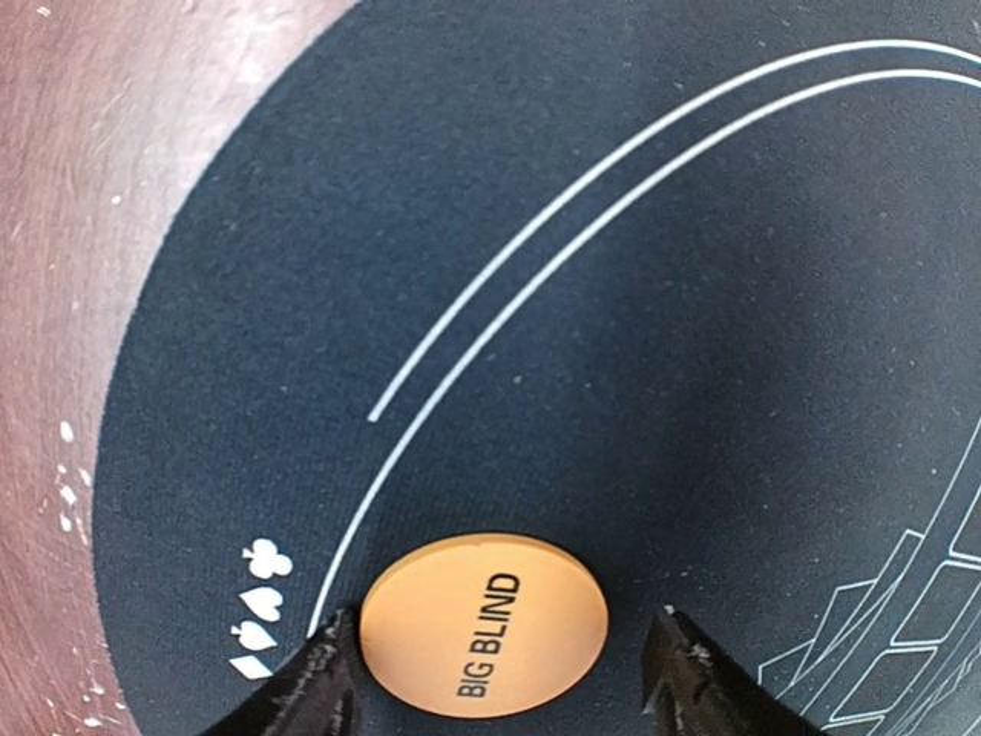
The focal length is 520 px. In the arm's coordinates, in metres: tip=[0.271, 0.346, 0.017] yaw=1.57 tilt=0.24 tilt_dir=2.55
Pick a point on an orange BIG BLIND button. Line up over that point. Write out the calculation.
Orange BIG BLIND button: at (482, 623)
Where the gripper would land: (506, 642)
Offset right in the image: about -0.005 m
Offset up in the image: about 0.007 m
Image right, in the arm's axes = (cos(yaw), sin(yaw)) = (cos(1.57), sin(1.57)) = (0.001, 1.000)
Image up, in the arm's axes = (-sin(yaw), cos(yaw)) = (-1.000, 0.001)
Move = offset right * image right + offset up * image up = -0.005 * (0.001, 1.000) + 0.007 * (-1.000, 0.001) = (-0.007, -0.005) m
New position = tip + move = (0.271, 0.346) + (-0.007, -0.005) = (0.264, 0.341) m
Distance to move = sqrt((-0.007)^2 + (-0.005)^2) = 0.009 m
Lined up before moving (within 0.02 m)? 0.009 < 0.02, so yes
